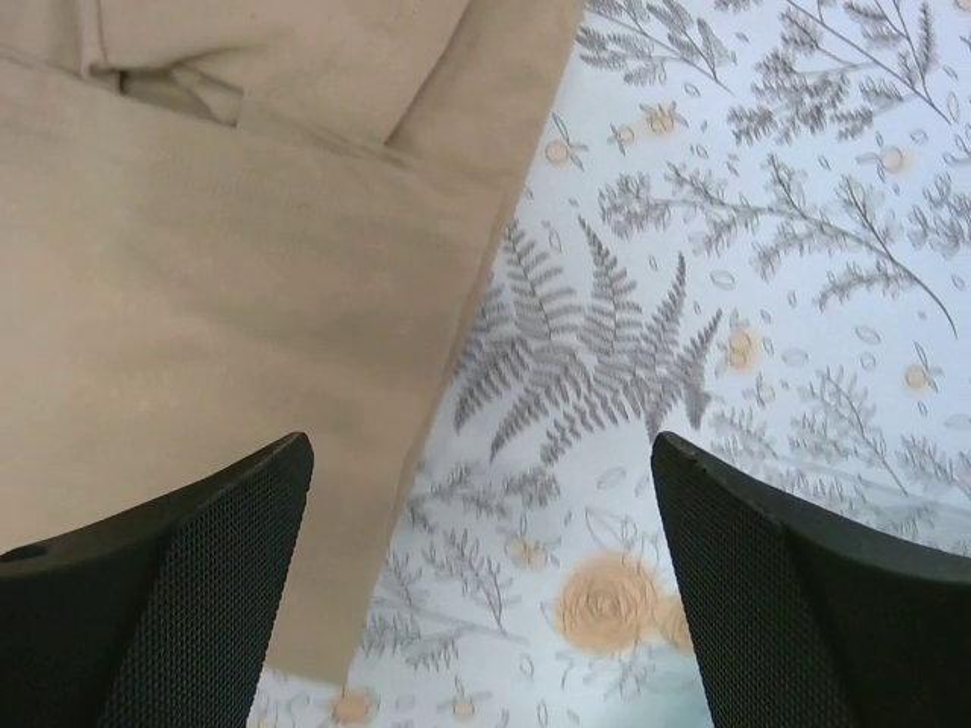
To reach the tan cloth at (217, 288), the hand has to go left.
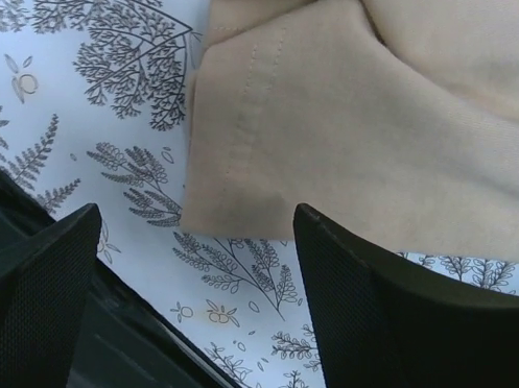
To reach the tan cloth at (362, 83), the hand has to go right.
